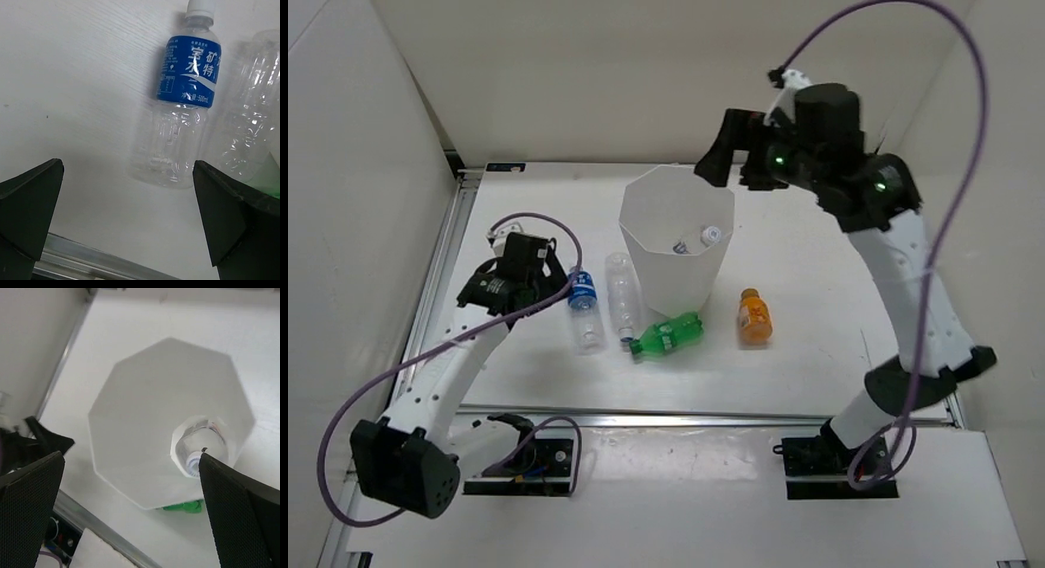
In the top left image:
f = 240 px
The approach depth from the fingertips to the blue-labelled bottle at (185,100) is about 10.1 cm.
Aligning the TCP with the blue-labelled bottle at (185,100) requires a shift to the right.
